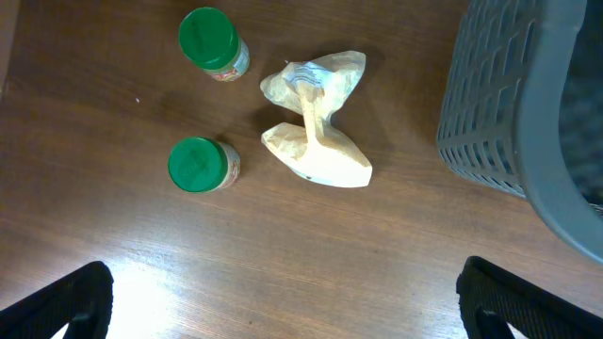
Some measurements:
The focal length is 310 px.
- Of the two, the container @ (520, 135) and the cream paper bag @ (311, 88), which is closest to the camera? Use a full sentence.
- When the container @ (520, 135) and the cream paper bag @ (311, 88) are compared by distance to the camera, the closer is the container.
- Give me the width of the green lid @ (208, 37), please. Report lengths in m. Round it. Use a full sentence.
- A gripper closing on the green lid @ (208, 37) needs an opening of about 0.07 m.
- need distance the green lid @ (208, 37) to the cream paper bag @ (311, 88)
Report lengths in m. Round it. Use a full sentence.
- The Euclidean distance from the green lid @ (208, 37) to the cream paper bag @ (311, 88) measures 0.13 m.
